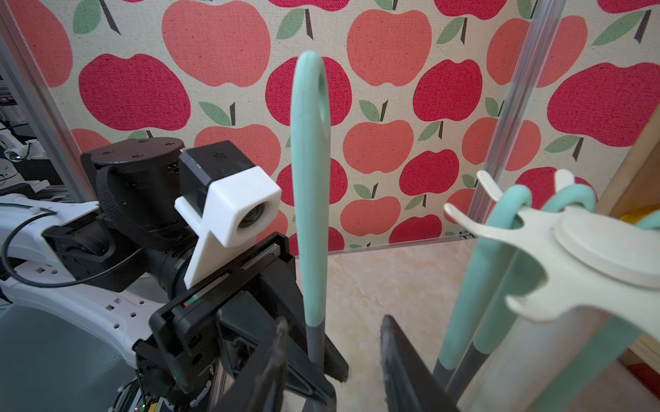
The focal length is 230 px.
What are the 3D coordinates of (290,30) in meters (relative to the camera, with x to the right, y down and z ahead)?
(-0.081, -0.305, 0.448)

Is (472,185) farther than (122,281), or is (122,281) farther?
(472,185)

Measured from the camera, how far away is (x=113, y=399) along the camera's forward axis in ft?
1.20

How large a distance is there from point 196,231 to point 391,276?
0.55 metres

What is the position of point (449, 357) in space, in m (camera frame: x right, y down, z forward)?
(0.070, 0.088, 0.137)

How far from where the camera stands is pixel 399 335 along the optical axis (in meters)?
0.08

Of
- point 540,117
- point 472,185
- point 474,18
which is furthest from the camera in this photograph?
point 472,185

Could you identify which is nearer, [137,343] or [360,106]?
[137,343]

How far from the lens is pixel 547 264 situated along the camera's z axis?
0.07 metres

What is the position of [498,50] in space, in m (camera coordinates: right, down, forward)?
(0.396, -0.327, 0.545)

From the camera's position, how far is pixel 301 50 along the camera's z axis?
46.7cm

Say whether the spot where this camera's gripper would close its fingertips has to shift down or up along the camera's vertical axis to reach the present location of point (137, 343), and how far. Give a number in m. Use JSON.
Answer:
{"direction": "down", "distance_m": 0.113}

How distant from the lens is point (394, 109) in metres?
0.56

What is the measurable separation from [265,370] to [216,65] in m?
0.53

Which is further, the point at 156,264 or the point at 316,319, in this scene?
the point at 156,264

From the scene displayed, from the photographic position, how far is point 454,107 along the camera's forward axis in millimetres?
587

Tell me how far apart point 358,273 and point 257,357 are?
54.9cm

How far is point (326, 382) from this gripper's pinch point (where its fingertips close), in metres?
0.06

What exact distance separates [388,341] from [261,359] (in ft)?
0.15

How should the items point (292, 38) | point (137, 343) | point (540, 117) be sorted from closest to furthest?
point (137, 343)
point (292, 38)
point (540, 117)

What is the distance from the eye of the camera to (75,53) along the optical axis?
412 mm

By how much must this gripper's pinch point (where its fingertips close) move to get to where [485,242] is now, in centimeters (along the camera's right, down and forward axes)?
(6.5, -3.3, 0.4)

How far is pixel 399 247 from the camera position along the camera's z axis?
0.69m

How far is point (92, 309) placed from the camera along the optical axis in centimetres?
24.5

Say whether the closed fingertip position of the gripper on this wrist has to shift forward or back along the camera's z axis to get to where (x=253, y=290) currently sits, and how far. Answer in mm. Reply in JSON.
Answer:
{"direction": "forward", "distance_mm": 67}

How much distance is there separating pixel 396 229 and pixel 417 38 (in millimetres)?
481

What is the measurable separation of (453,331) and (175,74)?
0.57 meters
